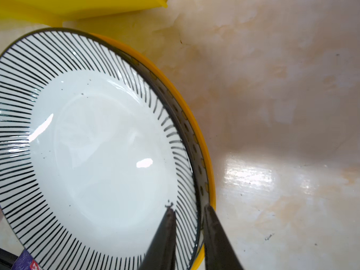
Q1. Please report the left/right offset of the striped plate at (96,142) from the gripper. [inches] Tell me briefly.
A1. 3.0 inches to the left.

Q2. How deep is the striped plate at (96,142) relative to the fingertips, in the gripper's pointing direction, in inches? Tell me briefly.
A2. 2.6 inches.

